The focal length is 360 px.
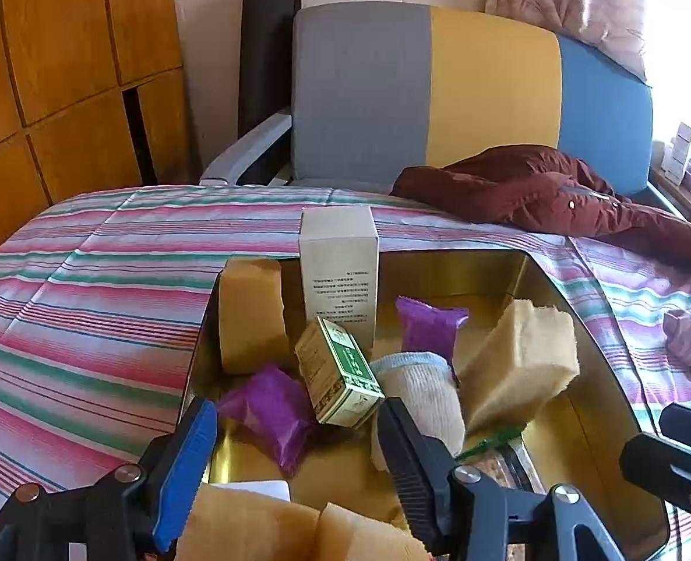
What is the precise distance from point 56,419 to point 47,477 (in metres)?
0.055

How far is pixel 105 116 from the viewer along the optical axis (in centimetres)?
76.7

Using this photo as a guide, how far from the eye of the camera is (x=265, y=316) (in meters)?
0.231

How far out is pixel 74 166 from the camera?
2.279 ft

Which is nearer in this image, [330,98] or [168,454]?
[168,454]

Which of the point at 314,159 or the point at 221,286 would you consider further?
the point at 314,159

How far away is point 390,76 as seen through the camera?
835 millimetres

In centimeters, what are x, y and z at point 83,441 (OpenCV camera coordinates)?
(-19.2, 11.8, 19.3)

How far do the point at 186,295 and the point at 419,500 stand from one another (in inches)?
12.10

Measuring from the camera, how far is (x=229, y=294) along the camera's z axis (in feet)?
0.731

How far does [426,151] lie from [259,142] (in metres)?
0.438

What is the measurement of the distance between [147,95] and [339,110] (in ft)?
2.060

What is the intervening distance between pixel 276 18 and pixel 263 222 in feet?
2.755

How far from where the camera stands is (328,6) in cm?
80.7

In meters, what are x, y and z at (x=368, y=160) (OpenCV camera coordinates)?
(0.069, -0.329, 0.946)

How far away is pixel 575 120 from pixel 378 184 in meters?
0.621

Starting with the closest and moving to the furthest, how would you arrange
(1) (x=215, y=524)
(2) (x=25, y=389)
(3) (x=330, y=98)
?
(1) (x=215, y=524) < (2) (x=25, y=389) < (3) (x=330, y=98)

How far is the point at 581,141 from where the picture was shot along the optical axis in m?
0.795

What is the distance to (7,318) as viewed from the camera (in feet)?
0.922

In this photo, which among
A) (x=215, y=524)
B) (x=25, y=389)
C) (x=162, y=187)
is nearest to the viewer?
(x=215, y=524)

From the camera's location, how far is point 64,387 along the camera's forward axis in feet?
0.744

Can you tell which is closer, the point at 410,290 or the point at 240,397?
the point at 240,397

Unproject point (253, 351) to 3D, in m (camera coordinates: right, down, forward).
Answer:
(-0.063, 0.049, 0.239)
